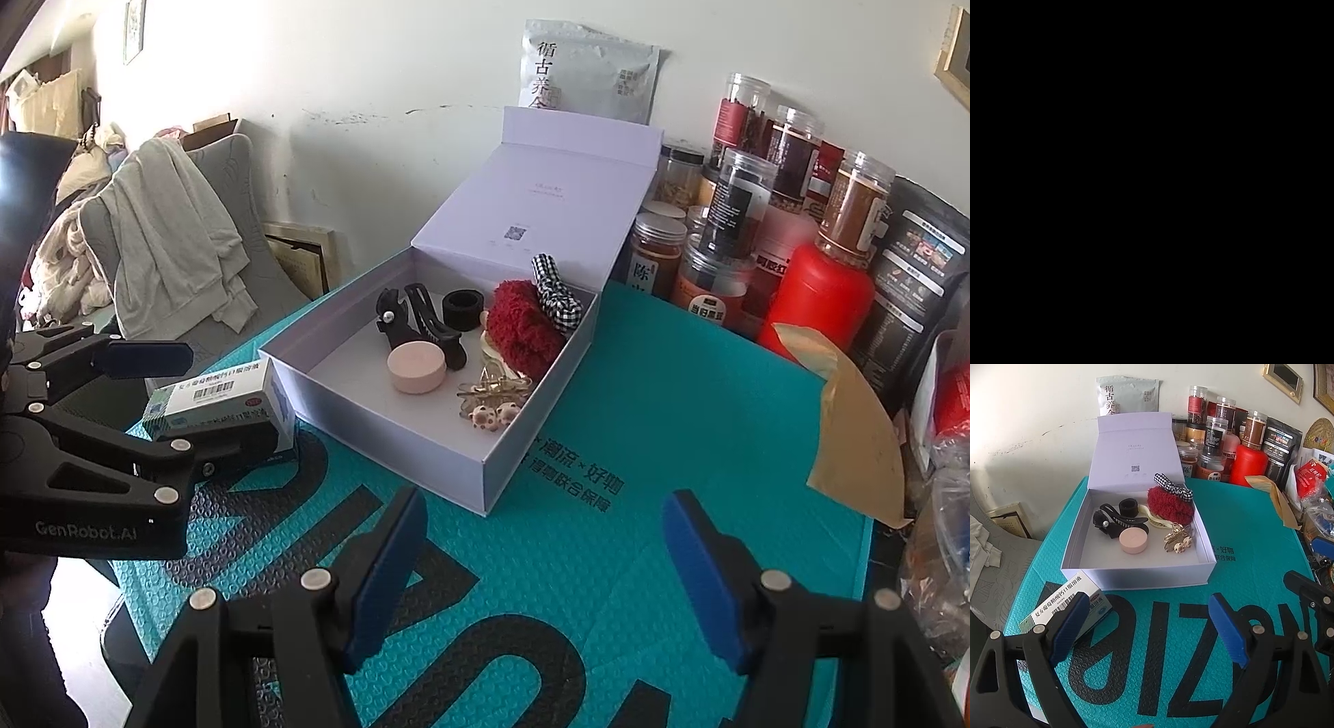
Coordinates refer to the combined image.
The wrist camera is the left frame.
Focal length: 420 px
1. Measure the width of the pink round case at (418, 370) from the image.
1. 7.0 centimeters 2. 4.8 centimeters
2
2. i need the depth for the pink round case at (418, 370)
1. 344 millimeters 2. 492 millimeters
1
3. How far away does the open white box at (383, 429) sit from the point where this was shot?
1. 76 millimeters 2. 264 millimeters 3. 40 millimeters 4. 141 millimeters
2
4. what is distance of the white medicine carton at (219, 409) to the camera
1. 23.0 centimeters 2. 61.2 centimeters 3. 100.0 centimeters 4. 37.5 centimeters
1
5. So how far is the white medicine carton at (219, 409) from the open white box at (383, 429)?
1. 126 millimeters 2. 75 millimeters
1
